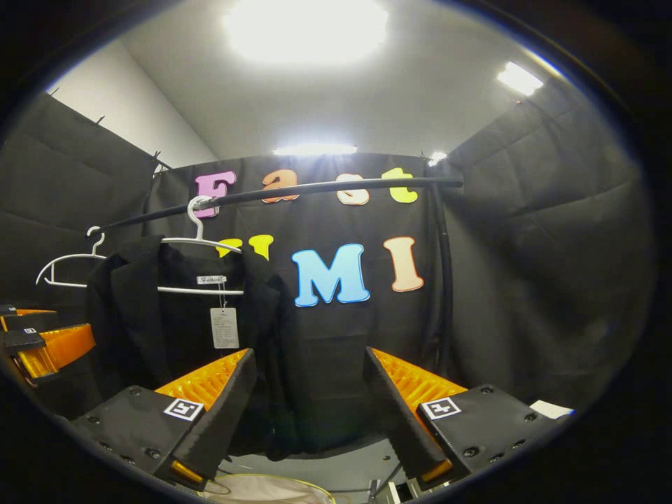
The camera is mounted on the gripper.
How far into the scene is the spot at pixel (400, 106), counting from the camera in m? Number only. 2.027
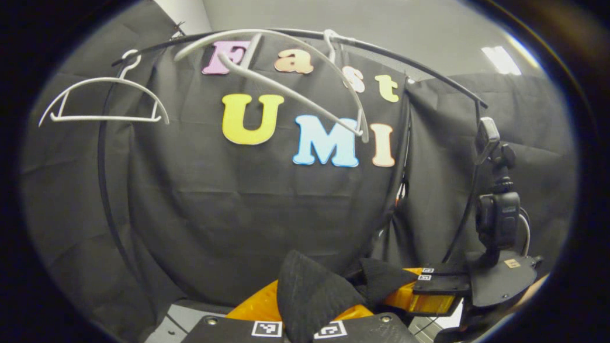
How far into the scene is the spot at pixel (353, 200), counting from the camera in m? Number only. 0.998
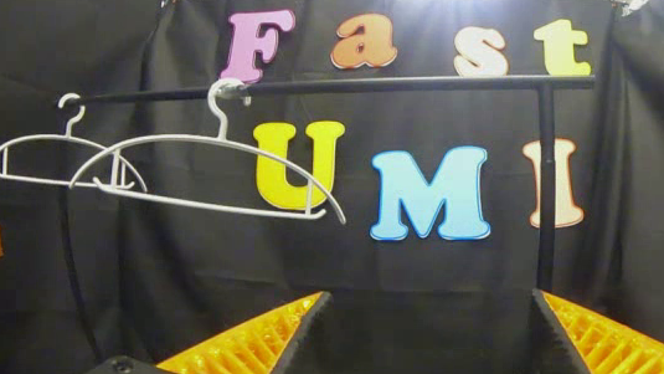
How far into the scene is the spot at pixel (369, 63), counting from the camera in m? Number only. 1.267
